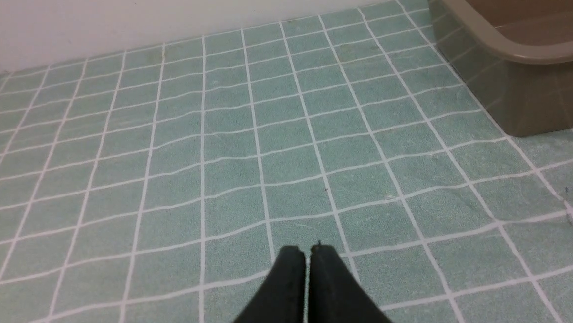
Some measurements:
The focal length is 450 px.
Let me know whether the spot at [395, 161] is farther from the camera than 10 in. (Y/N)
Y
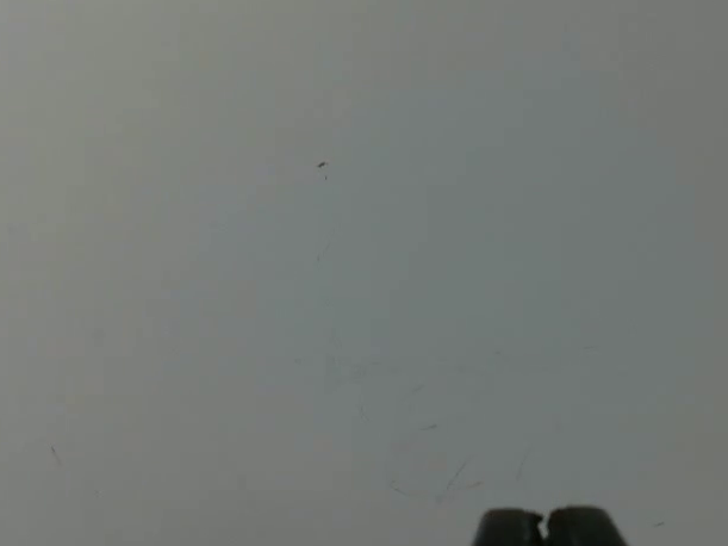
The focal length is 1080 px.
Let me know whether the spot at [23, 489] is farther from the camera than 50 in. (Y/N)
N
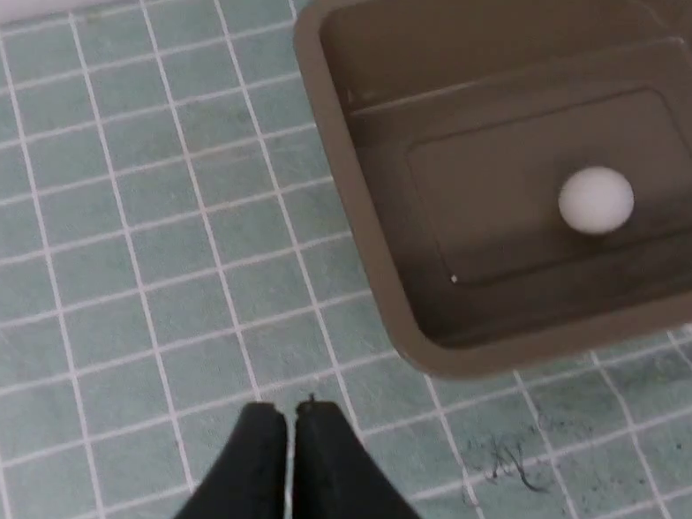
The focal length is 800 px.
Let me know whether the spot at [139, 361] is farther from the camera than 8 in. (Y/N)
Y
